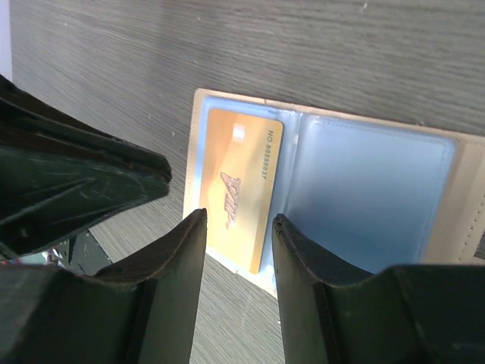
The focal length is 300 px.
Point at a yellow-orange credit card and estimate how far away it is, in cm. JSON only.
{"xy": [243, 142], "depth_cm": 16.5}
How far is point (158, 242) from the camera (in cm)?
10.1
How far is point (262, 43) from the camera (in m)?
0.15
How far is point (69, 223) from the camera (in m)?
0.15
